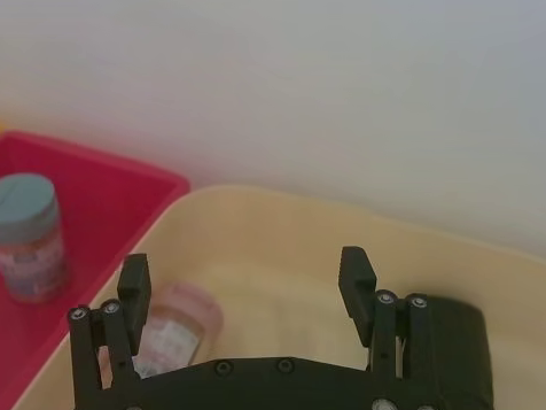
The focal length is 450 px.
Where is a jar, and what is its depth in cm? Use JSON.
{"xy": [16, 208], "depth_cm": 27.8}
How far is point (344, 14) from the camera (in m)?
0.266
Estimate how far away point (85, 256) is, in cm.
35.2
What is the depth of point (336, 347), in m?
0.307
